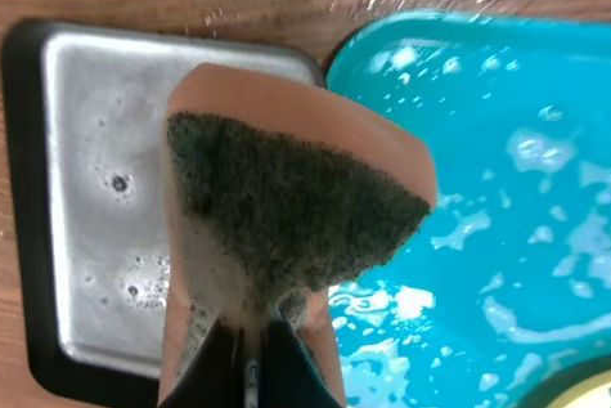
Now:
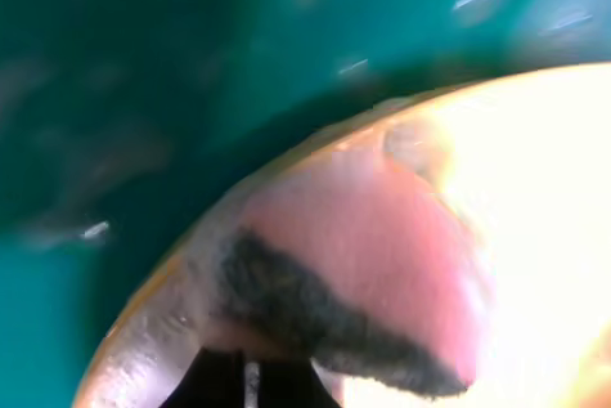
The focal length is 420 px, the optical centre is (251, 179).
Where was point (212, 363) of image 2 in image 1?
on the gripper
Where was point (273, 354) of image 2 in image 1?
on the gripper
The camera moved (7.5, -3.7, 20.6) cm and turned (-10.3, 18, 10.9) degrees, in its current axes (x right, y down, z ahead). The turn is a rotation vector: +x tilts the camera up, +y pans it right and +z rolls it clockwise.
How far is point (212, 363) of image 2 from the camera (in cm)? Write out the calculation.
In image 1: it moves with the camera, so can't triangulate
Estimated depth: about 6.7 cm
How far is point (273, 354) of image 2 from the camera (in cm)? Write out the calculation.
In image 1: it moves with the camera, so can't triangulate
Estimated depth: about 7.0 cm
